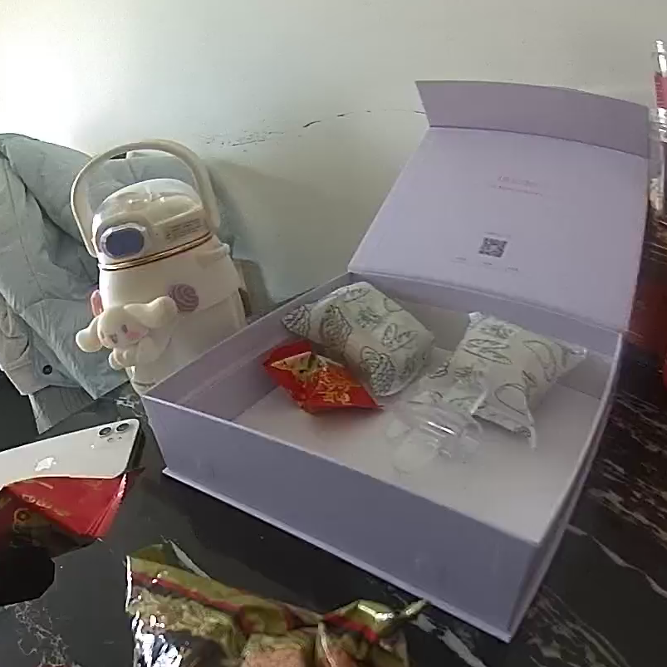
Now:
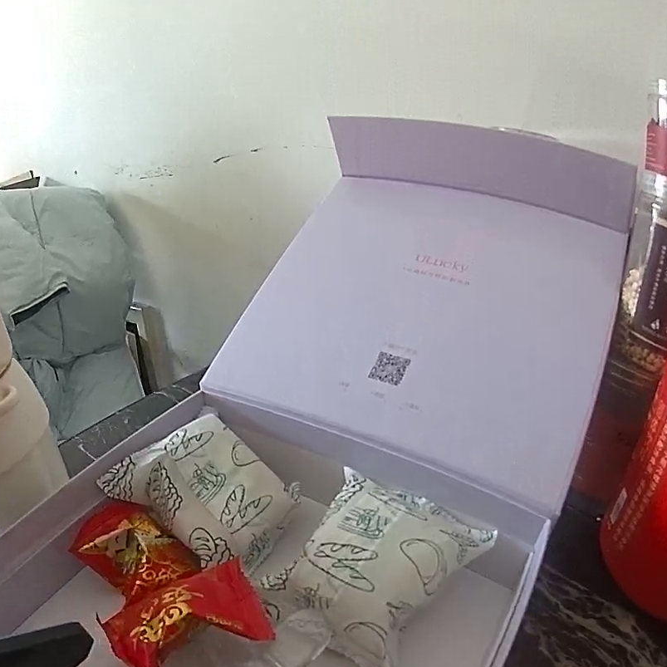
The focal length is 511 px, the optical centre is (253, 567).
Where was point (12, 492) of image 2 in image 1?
[212, 327]
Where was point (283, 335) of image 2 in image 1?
[408, 231]
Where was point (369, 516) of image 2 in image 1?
[497, 328]
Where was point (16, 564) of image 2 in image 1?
[225, 372]
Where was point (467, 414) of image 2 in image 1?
[552, 272]
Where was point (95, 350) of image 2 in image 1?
hidden
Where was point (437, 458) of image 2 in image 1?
[536, 299]
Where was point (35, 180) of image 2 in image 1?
[122, 156]
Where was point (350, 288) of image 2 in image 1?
[453, 200]
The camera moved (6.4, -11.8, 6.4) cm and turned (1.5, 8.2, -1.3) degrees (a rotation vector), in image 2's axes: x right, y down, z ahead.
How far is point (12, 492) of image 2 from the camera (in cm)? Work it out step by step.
In image 1: (212, 327)
Lens distortion: too large to triangulate
Depth ≈ 25.1 cm
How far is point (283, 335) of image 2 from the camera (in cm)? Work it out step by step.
In image 1: (408, 231)
Lens distortion: too large to triangulate
Depth ≈ 29.5 cm
